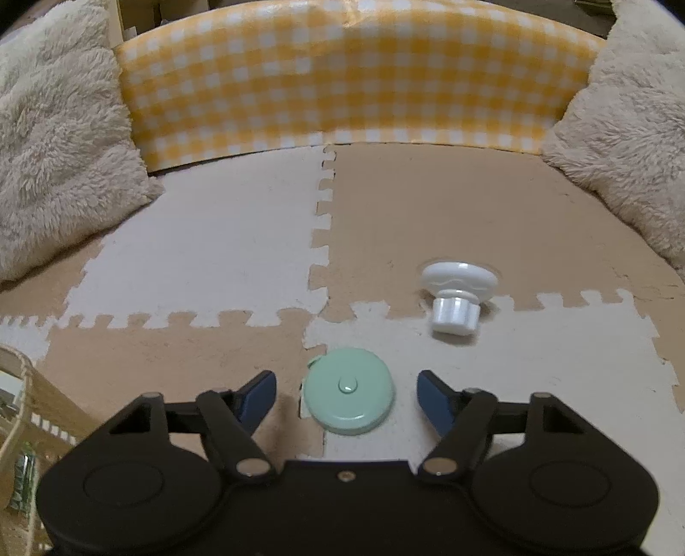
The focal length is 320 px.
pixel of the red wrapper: Not in this picture.
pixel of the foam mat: [206, 252]
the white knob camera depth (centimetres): 18
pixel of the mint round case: [349, 396]
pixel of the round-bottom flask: Not in the image.
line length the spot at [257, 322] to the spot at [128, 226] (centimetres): 26
